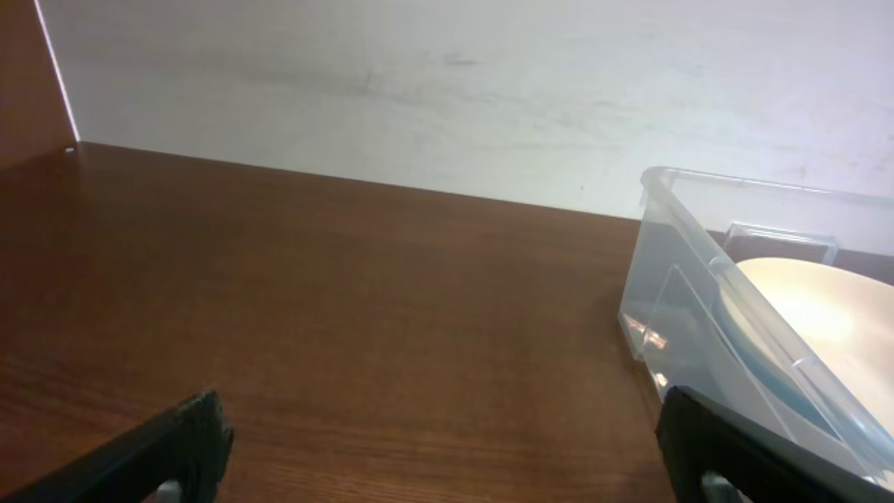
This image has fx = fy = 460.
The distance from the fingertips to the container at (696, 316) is 25 cm.
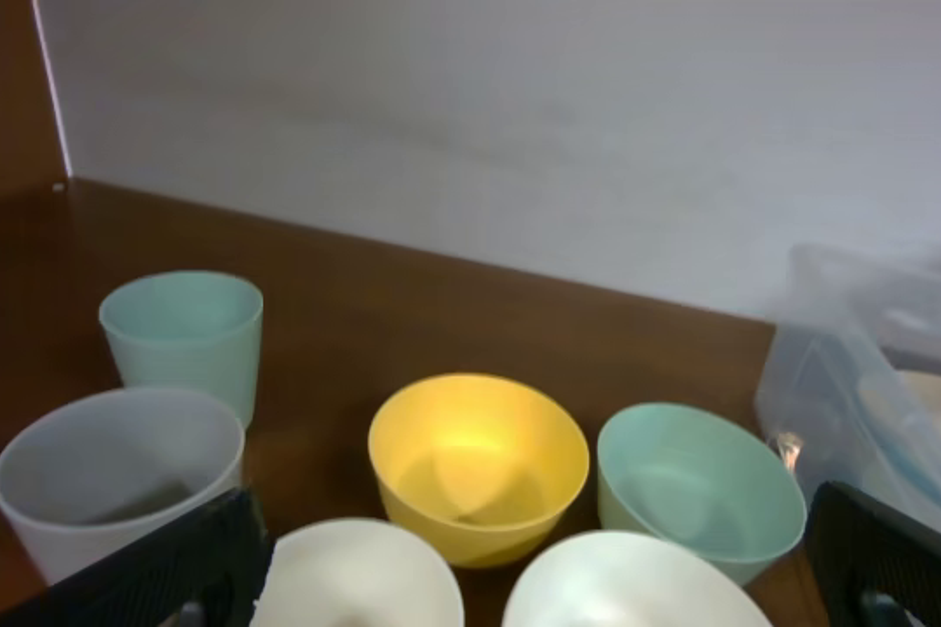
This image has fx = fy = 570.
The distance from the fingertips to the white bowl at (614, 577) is 20 cm.
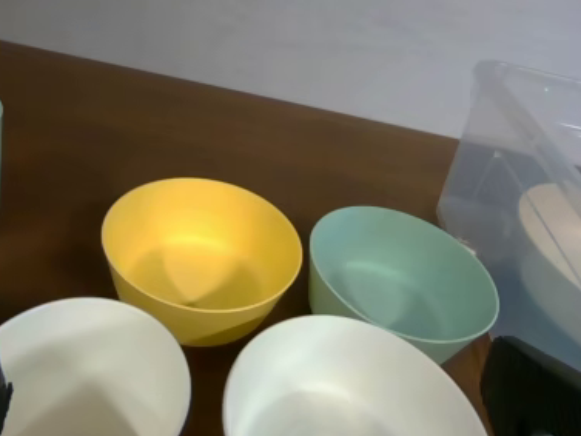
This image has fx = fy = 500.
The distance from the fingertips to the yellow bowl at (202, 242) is 27 cm.
